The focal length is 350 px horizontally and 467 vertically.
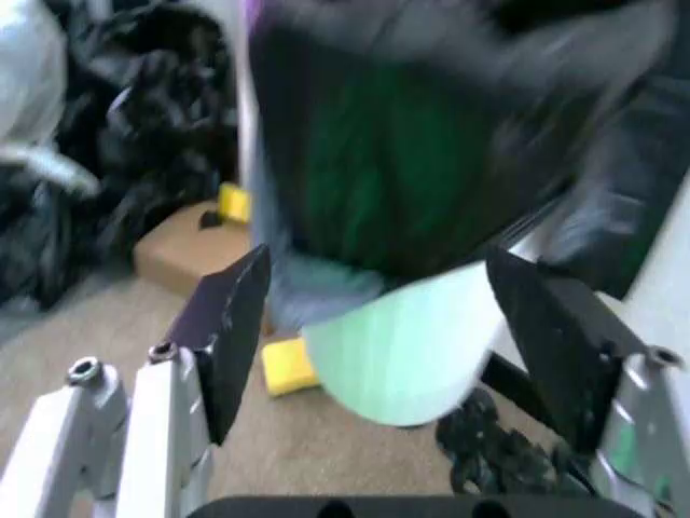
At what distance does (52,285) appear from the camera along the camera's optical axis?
0.59 metres

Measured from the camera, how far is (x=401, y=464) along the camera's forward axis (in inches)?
19.88

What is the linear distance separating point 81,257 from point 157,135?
0.22 meters

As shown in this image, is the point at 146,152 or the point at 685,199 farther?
the point at 146,152

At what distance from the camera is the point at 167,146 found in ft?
2.35

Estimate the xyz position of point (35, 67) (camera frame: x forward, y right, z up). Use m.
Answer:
(0.658, -0.573, 0.272)

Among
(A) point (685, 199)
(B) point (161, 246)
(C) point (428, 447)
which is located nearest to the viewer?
(A) point (685, 199)

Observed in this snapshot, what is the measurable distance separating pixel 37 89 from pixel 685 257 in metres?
1.06

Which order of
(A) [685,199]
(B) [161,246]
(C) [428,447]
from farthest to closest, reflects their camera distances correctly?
(B) [161,246], (C) [428,447], (A) [685,199]

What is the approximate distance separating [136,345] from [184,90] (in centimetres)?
48.4

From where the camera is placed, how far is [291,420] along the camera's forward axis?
53.1cm

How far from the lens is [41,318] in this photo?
588mm

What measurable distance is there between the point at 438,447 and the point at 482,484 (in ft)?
0.23

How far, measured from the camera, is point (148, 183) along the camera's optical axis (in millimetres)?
690

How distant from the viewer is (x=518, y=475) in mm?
506

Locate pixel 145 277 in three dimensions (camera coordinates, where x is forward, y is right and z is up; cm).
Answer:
(68.4, -38.0, -2.5)

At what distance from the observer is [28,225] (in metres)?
0.60

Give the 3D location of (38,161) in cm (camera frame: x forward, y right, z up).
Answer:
(63.9, -55.1, 13.6)

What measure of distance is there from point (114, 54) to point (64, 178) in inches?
11.42

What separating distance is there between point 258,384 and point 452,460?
1.023 feet

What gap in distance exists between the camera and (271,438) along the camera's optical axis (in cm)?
50.5

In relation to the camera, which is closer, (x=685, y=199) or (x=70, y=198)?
(x=685, y=199)
